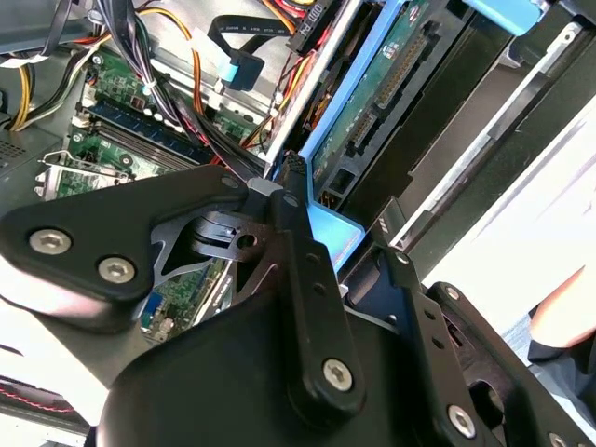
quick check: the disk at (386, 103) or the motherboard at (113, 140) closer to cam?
The nearer one is the disk.

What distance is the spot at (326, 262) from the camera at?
Maybe 9.0 centimeters.

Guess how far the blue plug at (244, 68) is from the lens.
It's roughly 14.1 centimeters from the lens.

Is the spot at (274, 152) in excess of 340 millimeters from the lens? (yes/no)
No.

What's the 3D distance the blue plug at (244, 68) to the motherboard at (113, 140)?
My estimate is 22.5 centimeters.

